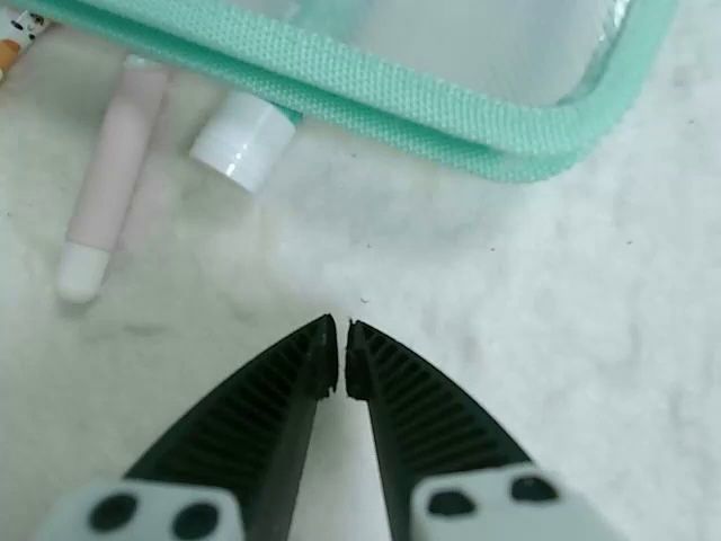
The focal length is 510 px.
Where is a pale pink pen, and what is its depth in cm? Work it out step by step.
Location: (114, 171)
Edge pixels: (70, 301), (150, 61)
Size in pixels = √((150 − 70)² + (301 − 61)²) = 253 px
Real size ≈ 7.7 cm
Distance = focal length × real size ÷ size in pixels = 510 × 7.7 ÷ 253 = 15.5 cm
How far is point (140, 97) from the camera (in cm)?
15.5
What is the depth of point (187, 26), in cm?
13.6
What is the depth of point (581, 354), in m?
0.149
